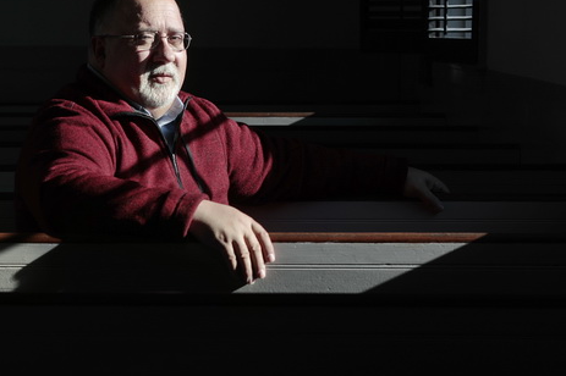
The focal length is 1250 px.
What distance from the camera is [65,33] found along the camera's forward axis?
285 inches

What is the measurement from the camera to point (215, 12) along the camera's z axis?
724cm

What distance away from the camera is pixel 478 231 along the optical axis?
262 centimetres

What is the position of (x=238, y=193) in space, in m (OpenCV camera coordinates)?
(-0.09, 0.01, 2.70)

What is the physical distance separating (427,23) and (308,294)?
3962 millimetres

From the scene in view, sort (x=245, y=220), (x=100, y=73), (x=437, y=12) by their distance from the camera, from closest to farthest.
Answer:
1. (x=245, y=220)
2. (x=100, y=73)
3. (x=437, y=12)

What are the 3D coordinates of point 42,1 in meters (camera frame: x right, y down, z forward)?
(-1.38, -1.07, 7.19)

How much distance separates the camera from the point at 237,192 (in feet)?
8.86

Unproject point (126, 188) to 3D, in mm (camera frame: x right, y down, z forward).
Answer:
(-259, 1, 2080)

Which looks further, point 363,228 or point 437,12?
point 437,12

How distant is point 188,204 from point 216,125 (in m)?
0.64

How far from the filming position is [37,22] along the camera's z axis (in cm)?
722

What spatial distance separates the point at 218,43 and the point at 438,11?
7.11ft

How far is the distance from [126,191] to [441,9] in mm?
3379

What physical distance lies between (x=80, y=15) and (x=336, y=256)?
5385 mm

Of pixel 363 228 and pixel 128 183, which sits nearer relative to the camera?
pixel 128 183

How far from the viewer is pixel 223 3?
722cm

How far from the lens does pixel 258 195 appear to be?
8.91ft

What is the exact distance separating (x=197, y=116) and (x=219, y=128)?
0.21ft

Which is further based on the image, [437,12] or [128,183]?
[437,12]

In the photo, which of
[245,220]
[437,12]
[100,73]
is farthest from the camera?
[437,12]

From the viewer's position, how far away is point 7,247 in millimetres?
2101

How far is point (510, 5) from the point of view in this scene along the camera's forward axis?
4.35 meters
